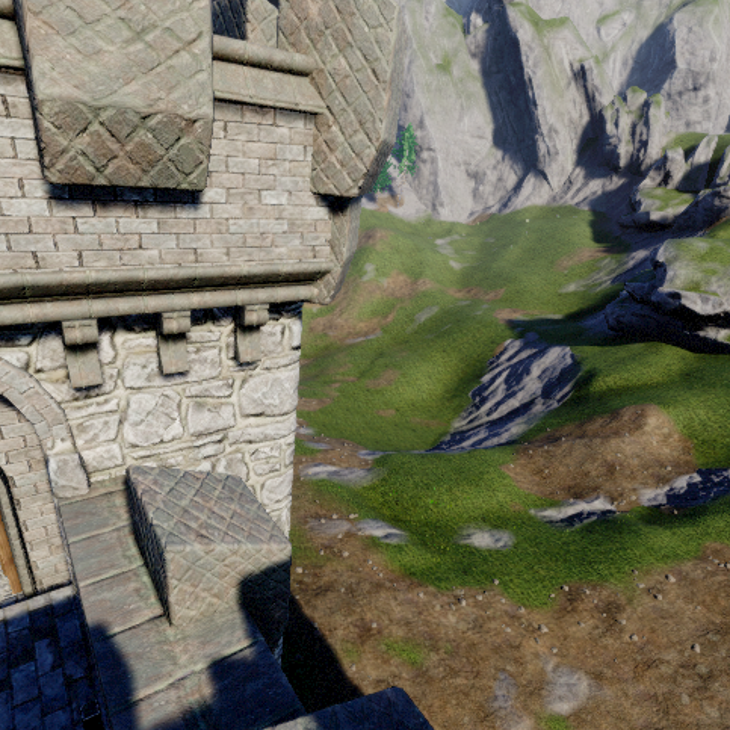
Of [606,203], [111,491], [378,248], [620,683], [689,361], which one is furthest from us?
[606,203]

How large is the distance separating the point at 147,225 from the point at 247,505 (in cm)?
303

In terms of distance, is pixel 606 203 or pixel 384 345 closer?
pixel 384 345

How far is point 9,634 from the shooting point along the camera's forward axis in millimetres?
5506

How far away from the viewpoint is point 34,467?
603 centimetres

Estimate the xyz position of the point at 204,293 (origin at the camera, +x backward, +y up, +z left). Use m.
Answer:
(-5.54, 0.80, 1.86)

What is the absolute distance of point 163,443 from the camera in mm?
6278

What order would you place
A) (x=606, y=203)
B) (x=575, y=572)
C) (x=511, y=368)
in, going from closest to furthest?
(x=575, y=572) < (x=511, y=368) < (x=606, y=203)

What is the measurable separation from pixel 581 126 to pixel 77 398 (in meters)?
93.8

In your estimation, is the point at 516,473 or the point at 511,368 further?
the point at 511,368

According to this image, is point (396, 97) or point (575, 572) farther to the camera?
point (575, 572)

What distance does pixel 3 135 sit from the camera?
392 cm

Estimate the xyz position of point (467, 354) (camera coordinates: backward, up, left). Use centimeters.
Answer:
(-5250, 87, -1070)

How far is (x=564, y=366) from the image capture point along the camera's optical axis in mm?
41570

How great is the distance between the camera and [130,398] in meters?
5.79

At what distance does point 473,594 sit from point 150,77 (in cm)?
2082

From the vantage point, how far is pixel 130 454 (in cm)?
604

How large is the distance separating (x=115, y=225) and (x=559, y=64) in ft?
319

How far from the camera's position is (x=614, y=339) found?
140 ft

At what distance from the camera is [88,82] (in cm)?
374

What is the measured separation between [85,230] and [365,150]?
9.89 ft

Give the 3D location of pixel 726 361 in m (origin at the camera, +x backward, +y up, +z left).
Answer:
(-34.94, -0.01, -24.47)

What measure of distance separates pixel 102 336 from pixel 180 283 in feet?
3.72
